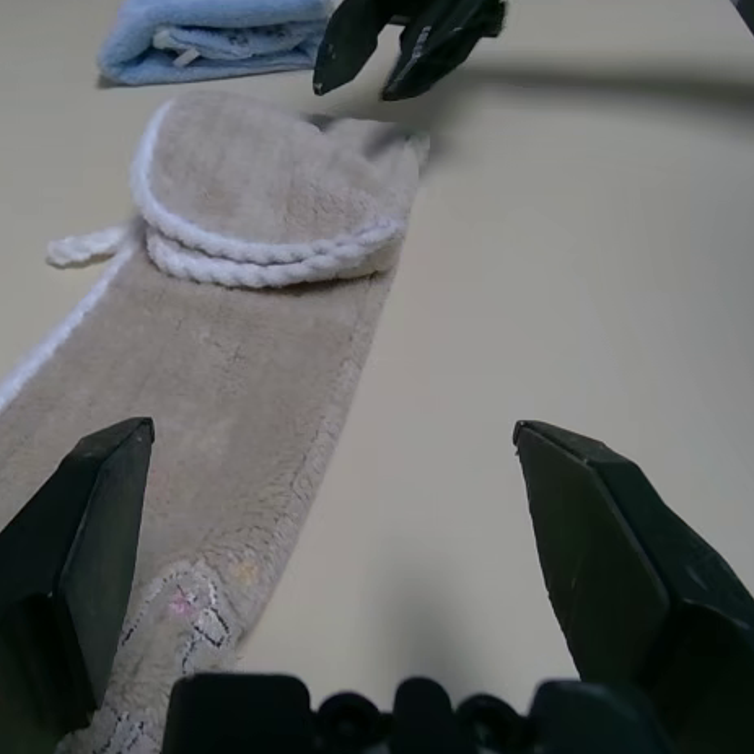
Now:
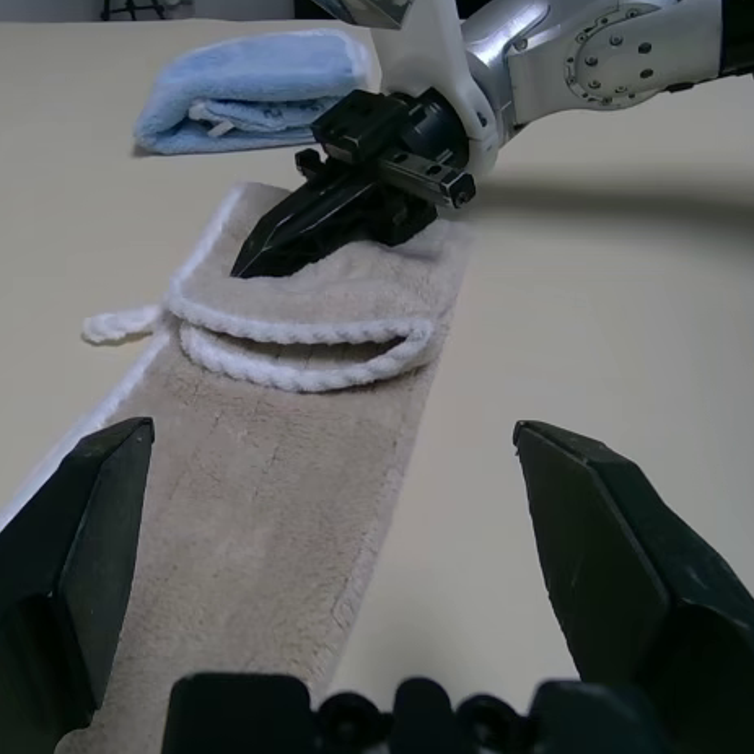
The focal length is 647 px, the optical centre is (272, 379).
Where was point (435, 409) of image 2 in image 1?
[393, 309]
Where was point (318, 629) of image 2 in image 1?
[277, 502]
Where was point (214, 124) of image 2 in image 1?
[179, 53]
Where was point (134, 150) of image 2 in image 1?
[98, 82]
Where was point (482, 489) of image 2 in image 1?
[436, 377]
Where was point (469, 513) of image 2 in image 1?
[423, 399]
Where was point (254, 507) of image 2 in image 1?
[217, 399]
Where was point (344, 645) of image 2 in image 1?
[302, 516]
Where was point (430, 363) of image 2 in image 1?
[389, 268]
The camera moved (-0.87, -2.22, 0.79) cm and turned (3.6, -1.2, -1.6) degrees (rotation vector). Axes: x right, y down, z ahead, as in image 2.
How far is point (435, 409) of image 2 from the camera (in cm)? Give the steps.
Same point in image 1: (393, 309)
Lens distortion: small
With the camera's turn undone = (393, 309) rotated by (-3.6, 1.2, 1.6) degrees = (408, 353)
Shift in y = 353 − 409 = -56 px
Pixels from centre = 353 − 379 = -26 px
Depth = (focal length × move down − pixels from centre × move ahead) ÷ shift = (647 × (-2.22) − (-26) × 0.79) ÷ (-56) = (-1436.34 − (-20.54)) ÷ (-56) = -1415.8 ÷ (-56) = 25.3 cm
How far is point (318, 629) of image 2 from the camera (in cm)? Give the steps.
Same point in image 1: (277, 502)
Lens distortion: small
With the camera's turn undone = (277, 502) rotated by (-3.6, 1.2, 1.6) degrees = (287, 545)
Shift in y = 545 − 629 = -84 px
Pixels from centre = 545 − 379 = 166 px
Depth = (focal length × move down − pixels from centre × move ahead) ÷ shift = (647 × (-2.22) − 166 × 0.79) ÷ (-84) = (-1436.34 − 131.14) ÷ (-84) = -1567.48 ÷ (-84) = 18.7 cm
